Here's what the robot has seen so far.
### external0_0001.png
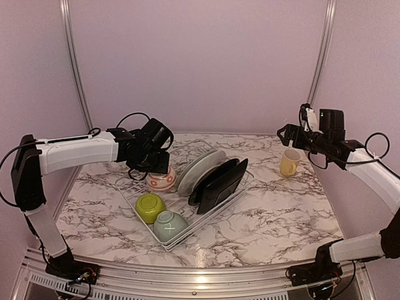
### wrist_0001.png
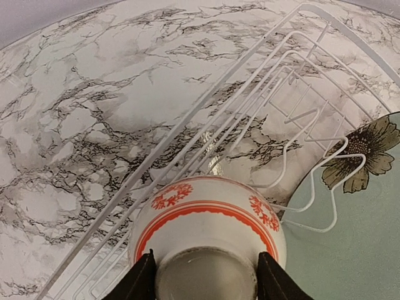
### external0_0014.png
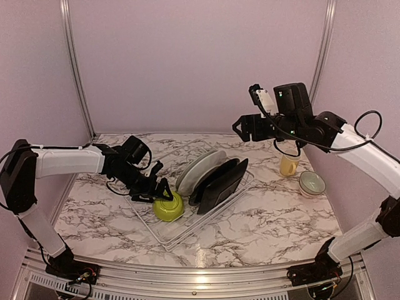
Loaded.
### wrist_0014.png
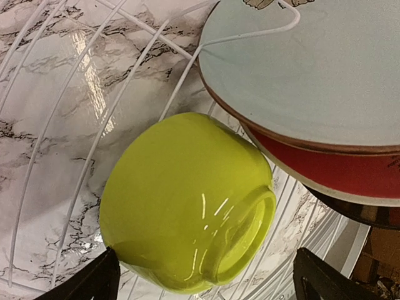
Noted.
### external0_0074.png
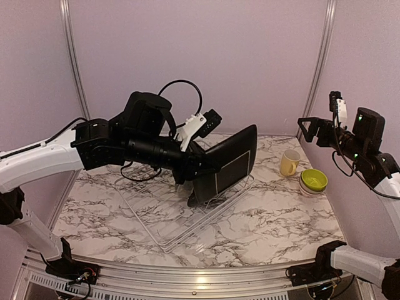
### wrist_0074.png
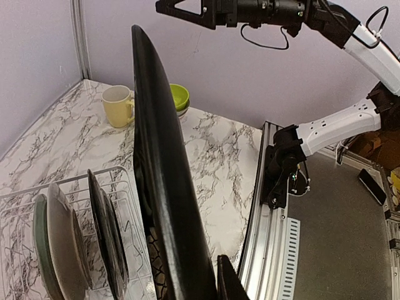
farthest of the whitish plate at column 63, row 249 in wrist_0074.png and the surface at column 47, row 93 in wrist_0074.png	the surface at column 47, row 93 in wrist_0074.png
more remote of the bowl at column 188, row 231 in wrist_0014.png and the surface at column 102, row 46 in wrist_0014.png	the surface at column 102, row 46 in wrist_0014.png
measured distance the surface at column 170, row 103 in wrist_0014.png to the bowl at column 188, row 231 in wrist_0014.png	10 centimetres
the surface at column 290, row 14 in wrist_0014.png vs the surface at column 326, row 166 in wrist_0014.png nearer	the surface at column 326, row 166 in wrist_0014.png
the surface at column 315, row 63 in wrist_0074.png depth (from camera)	49 centimetres
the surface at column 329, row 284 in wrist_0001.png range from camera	10 centimetres
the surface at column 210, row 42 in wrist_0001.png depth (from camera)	28 centimetres
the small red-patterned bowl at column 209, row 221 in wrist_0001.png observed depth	10 centimetres
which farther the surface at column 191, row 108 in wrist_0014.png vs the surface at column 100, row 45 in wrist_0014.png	the surface at column 191, row 108 in wrist_0014.png
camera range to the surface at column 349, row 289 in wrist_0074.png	36 centimetres
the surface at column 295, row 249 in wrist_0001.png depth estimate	16 centimetres
